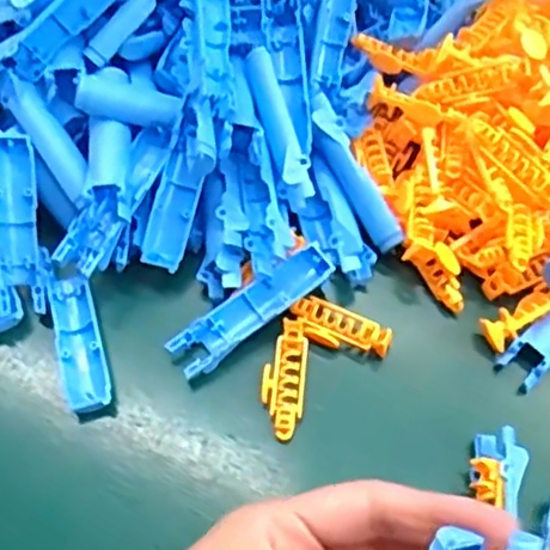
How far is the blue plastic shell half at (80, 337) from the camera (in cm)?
32.0
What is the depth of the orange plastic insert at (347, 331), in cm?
32.3
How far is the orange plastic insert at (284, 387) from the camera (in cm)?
31.3
